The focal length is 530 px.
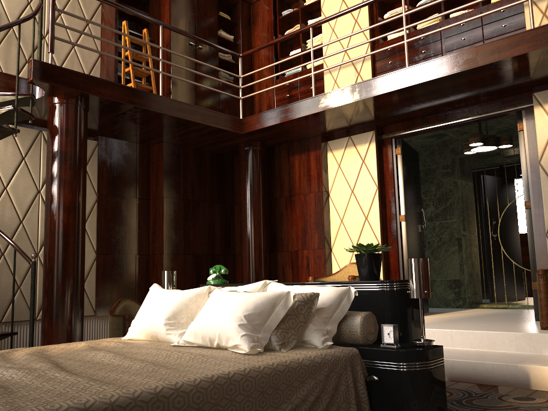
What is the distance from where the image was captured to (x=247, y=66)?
664cm

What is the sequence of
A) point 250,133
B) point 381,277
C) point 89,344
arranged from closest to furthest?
point 89,344 → point 381,277 → point 250,133

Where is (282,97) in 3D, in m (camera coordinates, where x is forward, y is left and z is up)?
(6.33, -0.10, 1.29)

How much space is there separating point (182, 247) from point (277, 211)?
1.13m

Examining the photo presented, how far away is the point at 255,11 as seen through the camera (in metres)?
6.75

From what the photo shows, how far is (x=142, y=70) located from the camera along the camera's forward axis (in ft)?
17.7

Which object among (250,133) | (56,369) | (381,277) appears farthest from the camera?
(250,133)

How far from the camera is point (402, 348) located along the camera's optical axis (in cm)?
233

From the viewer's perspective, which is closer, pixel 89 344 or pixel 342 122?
pixel 89 344

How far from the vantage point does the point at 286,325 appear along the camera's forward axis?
92.8 inches

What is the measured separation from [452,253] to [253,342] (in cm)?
471

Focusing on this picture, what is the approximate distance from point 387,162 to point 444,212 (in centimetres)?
152

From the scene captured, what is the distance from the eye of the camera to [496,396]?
2.93 meters

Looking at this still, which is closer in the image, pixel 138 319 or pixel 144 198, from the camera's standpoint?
pixel 138 319

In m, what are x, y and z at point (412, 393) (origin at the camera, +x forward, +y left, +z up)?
(2.26, -0.59, -0.80)

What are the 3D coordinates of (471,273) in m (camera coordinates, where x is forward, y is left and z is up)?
(6.43, -2.40, -0.82)

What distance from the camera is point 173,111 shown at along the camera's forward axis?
4.93 metres

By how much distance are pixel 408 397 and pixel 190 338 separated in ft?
3.26

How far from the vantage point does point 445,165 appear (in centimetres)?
651

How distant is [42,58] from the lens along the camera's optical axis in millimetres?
5141

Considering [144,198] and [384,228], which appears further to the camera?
[144,198]

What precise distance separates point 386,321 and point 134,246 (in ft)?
12.0

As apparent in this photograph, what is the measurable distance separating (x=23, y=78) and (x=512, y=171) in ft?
17.3
